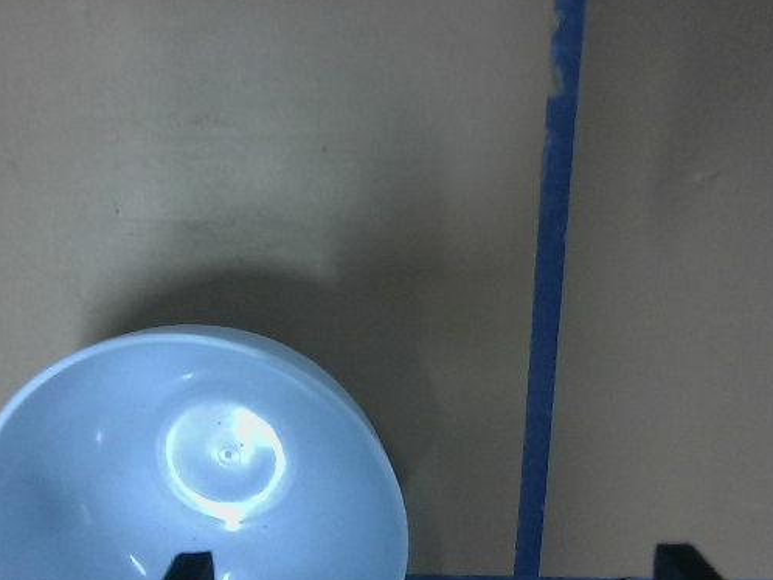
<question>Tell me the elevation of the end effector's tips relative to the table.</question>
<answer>10 cm</answer>
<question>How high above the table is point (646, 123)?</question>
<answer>0 cm</answer>
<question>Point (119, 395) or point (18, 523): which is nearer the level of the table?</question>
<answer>point (119, 395)</answer>
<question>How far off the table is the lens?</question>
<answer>23 cm</answer>
